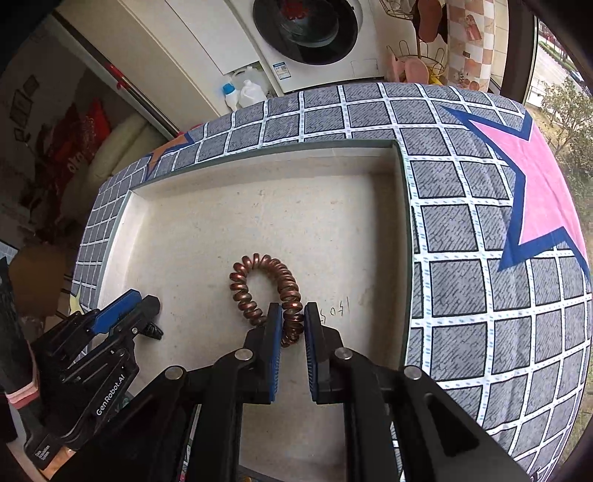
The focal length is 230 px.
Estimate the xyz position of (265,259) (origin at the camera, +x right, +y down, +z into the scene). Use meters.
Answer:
(-0.017, 0.004, 0.151)

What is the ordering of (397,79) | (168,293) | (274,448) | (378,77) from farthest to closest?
(378,77), (397,79), (168,293), (274,448)

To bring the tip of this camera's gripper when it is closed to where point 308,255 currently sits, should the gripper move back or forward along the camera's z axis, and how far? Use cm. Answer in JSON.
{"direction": "forward", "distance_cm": 1.9}

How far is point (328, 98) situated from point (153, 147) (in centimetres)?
126.4

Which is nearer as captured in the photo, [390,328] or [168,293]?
[390,328]

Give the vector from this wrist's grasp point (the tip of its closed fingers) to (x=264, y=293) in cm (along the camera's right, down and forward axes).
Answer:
(-1.8, -1.0, 2.0)

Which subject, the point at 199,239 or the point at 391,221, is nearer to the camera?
the point at 391,221

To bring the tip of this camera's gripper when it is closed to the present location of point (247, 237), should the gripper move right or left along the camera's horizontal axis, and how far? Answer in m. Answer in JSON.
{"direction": "left", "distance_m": 0.034}

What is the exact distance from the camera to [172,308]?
0.175 metres

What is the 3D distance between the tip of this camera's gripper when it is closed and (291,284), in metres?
0.018

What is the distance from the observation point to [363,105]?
0.581 feet

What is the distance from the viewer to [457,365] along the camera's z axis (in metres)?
0.094

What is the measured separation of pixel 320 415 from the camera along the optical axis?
0.111 meters

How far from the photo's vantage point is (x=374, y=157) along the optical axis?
0.441 feet

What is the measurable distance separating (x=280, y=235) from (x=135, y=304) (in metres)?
0.149

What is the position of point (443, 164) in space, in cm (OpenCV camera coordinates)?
(11.6, -6.7, 13.5)

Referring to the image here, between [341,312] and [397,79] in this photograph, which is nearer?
[341,312]

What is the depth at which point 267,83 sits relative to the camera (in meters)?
1.030

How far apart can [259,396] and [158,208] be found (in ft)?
0.814

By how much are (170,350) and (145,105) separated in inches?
47.00

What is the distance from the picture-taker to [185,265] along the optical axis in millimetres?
185

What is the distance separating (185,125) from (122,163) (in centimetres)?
37.5

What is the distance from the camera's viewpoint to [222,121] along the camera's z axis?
9.47 inches

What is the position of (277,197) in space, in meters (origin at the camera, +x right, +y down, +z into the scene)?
(-0.010, -0.044, 0.174)

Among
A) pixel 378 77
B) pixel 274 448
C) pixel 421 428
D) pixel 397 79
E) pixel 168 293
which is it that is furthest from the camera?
pixel 378 77

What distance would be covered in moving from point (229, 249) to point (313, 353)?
116 mm

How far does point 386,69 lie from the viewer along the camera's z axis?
802mm
